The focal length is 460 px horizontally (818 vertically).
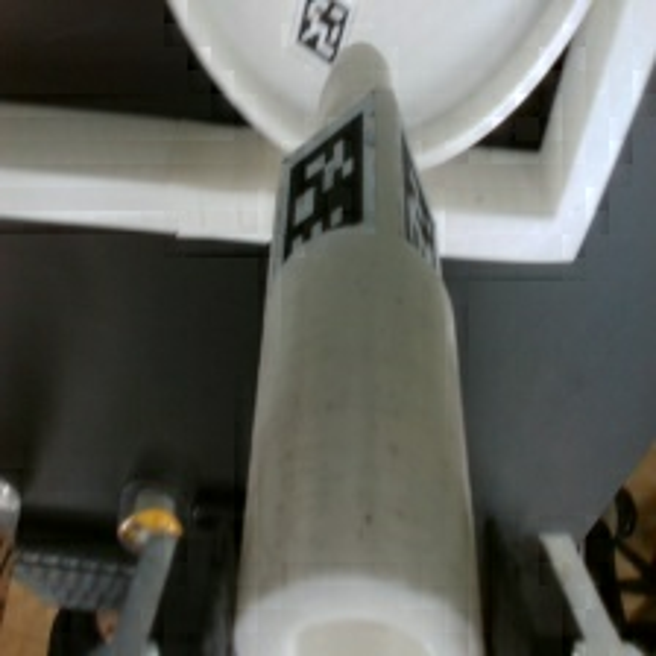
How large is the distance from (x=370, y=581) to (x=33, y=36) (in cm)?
24.8

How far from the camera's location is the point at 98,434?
0.406 meters

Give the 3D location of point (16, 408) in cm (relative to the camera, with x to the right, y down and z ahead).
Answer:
(-26.5, 4.1, 38.8)

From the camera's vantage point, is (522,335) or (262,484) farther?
(522,335)

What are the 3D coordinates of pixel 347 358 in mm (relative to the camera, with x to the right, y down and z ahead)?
(3, 4, 80)

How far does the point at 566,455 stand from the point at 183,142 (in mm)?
344

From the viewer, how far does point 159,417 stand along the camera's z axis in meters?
0.392

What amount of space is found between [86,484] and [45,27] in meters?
0.293

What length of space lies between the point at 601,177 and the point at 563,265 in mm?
73

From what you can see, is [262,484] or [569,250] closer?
[262,484]

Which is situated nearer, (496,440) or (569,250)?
(569,250)

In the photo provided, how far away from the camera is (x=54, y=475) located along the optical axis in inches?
17.38

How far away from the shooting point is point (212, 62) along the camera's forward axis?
0.218 m

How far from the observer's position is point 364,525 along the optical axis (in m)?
0.070

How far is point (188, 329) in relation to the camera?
13.26 inches

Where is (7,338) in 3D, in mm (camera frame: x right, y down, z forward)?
(-242, 7, 345)

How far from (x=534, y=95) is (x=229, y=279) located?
0.194 metres

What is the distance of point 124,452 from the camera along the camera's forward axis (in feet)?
1.376

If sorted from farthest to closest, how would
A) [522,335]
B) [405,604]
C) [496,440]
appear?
[496,440] > [522,335] > [405,604]

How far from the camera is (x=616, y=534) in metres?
1.372

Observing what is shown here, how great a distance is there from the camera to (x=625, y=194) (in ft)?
0.884

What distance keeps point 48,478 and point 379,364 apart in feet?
1.536

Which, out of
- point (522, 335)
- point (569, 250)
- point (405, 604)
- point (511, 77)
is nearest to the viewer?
point (405, 604)
